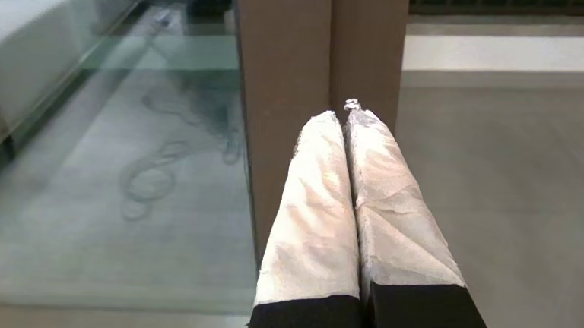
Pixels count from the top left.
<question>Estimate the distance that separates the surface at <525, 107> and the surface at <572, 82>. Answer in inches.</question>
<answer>13 inches</answer>
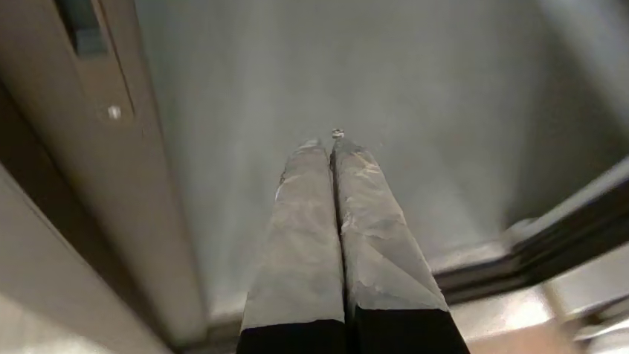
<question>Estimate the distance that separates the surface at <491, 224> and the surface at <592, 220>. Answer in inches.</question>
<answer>18 inches</answer>
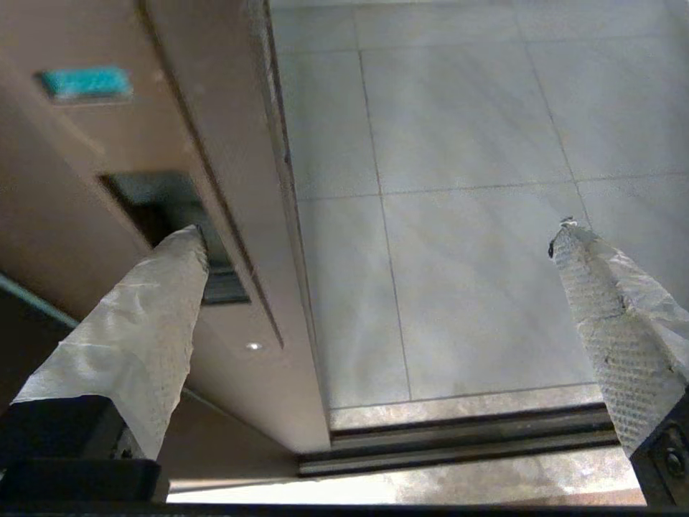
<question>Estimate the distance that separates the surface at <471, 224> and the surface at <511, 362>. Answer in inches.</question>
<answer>17 inches</answer>
